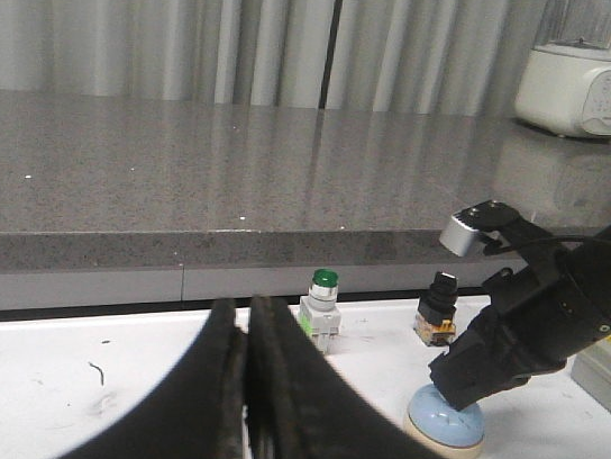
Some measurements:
Pick the item nearer the photo's left edge: the green cap at (326, 277) or the black knob at (440, 308)? Answer: the green cap
Turned a quarter turn counterclockwise, would the green cap at (326, 277) sit above the black knob at (440, 308) in the picture? Answer: no
